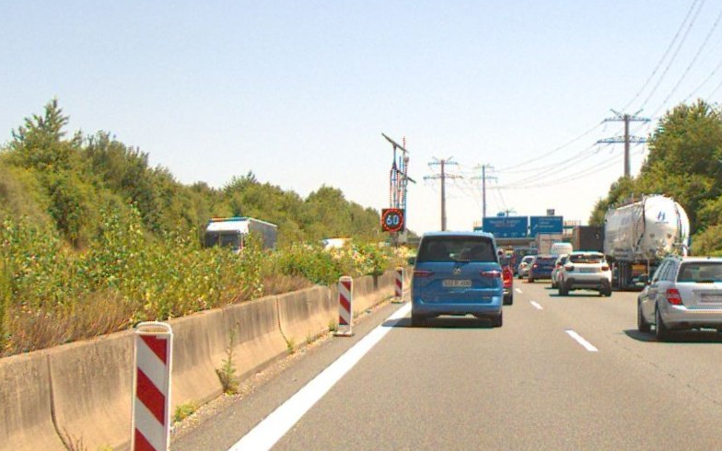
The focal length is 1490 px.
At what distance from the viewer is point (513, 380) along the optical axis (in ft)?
57.7

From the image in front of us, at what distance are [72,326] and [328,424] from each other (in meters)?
2.73

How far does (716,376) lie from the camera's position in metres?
17.9

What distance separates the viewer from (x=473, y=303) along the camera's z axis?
29.6 m

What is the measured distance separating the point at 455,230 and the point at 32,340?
20.3 metres

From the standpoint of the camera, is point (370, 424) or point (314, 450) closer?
point (314, 450)

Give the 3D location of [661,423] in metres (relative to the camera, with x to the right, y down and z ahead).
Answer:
(2.67, 1.69, 13.05)

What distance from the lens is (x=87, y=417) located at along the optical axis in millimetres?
10808

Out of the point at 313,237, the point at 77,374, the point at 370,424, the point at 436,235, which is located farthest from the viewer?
the point at 313,237

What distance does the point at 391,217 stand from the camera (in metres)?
75.2

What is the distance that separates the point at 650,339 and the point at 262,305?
833 centimetres

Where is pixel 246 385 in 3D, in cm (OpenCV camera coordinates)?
(-127, 170, 1670)

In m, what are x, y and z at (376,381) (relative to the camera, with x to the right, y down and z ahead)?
(0.18, 1.73, 17.36)

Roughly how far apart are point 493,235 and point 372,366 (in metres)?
10.7

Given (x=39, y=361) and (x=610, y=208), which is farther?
(x=610, y=208)

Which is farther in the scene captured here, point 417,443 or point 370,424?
point 370,424

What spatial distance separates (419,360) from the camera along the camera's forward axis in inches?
807

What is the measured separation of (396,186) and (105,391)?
64319mm

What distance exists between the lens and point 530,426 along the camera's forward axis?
13.0 metres

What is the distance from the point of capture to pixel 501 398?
50.2ft

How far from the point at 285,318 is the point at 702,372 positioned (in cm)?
677

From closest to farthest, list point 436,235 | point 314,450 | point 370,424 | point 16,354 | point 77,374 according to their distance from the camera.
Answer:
1. point 16,354
2. point 77,374
3. point 314,450
4. point 370,424
5. point 436,235

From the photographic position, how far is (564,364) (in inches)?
789
